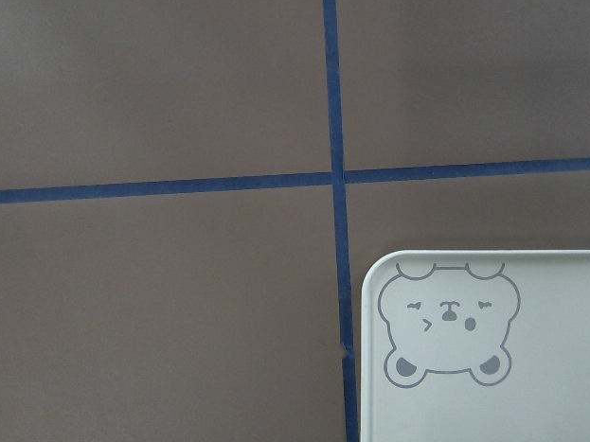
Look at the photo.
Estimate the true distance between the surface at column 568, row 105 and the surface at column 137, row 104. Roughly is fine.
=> about 33 centimetres
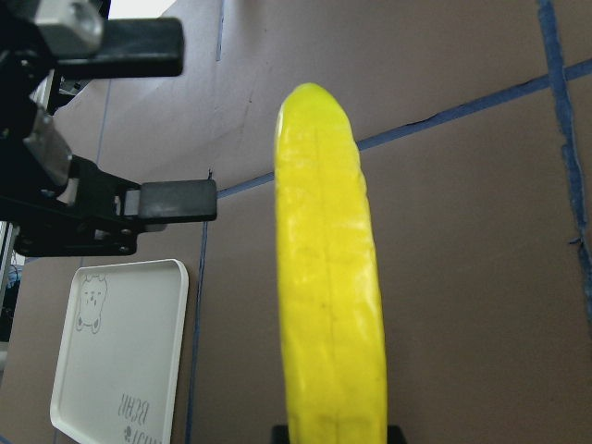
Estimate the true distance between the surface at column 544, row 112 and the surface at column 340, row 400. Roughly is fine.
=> about 26 centimetres
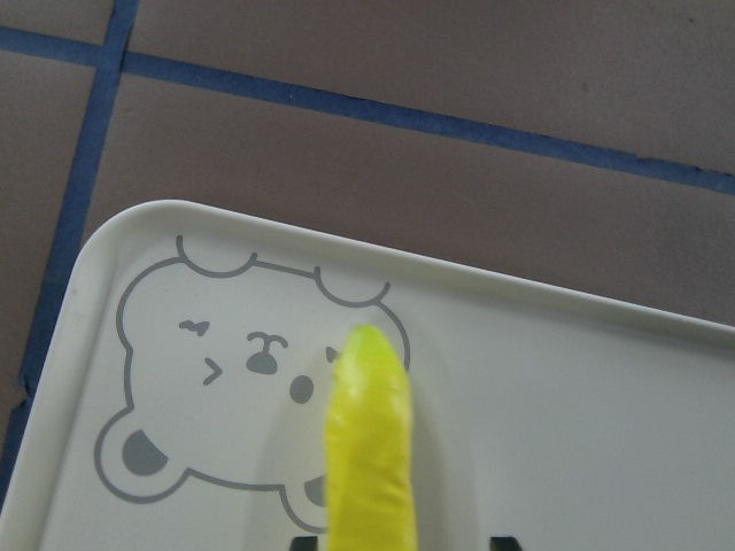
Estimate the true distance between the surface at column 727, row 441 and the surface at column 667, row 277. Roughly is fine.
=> about 7 centimetres
